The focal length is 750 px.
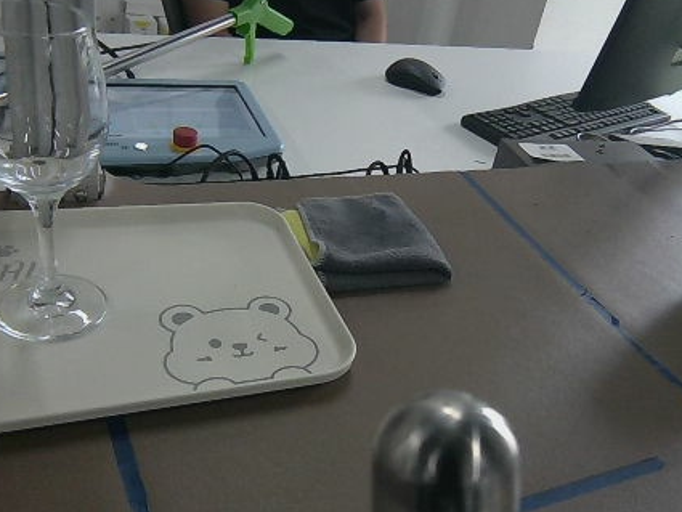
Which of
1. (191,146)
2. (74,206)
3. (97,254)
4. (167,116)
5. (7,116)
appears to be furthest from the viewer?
(167,116)

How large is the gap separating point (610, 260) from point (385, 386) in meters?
0.31

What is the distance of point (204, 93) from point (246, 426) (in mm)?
703

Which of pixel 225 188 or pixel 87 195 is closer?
pixel 87 195

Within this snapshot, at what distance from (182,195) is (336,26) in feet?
3.87

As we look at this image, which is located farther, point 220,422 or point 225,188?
point 225,188

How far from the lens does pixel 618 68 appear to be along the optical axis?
91.3cm

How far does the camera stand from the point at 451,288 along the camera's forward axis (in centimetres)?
60.8

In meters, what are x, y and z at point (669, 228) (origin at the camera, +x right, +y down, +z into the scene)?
(0.346, -0.029, 0.768)

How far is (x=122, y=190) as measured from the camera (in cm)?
65.1

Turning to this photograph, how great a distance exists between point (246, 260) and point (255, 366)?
0.405 ft

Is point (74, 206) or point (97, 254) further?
point (74, 206)

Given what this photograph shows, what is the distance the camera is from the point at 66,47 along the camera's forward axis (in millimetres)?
404

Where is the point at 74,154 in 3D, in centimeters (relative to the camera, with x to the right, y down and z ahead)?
(-14.6, -5.5, 42.3)

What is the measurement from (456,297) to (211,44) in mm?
871

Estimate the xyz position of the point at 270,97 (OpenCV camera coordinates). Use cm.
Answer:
(-10.6, -24.0, 114.9)

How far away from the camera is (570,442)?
477 millimetres

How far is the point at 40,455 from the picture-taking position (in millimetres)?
409

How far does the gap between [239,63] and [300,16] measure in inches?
20.26

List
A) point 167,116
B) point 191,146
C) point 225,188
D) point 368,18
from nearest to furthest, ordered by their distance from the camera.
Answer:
1. point 225,188
2. point 191,146
3. point 167,116
4. point 368,18

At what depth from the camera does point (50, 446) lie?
414 millimetres

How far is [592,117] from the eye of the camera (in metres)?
1.29

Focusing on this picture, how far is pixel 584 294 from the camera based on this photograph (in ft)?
2.07
